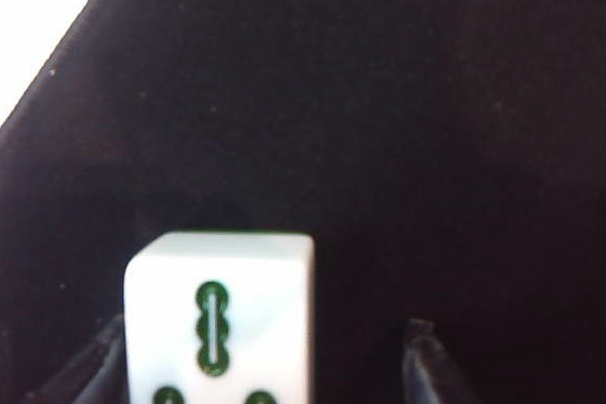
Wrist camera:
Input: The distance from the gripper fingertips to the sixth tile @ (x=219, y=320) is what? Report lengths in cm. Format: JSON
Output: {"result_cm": 1.3}
